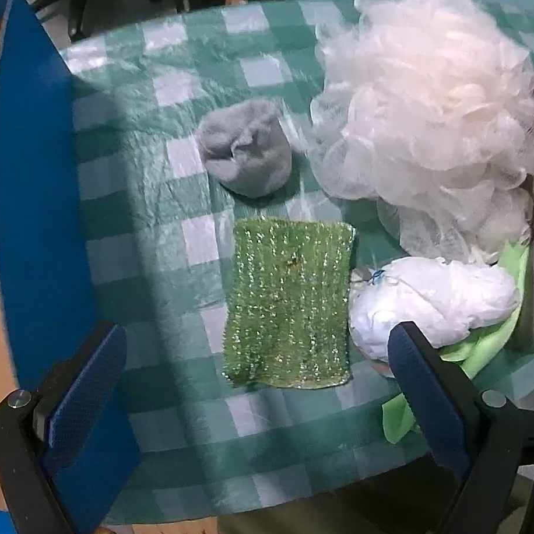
Would pulling the white wad toward the rolled grey sock at (249, 156) mean dragging it to the left in the image? Answer: yes
Sorting the rolled grey sock at (249, 156) and the white wad by pixel x in ascending order, which comes first, the rolled grey sock at (249, 156) or the white wad? Answer: the rolled grey sock
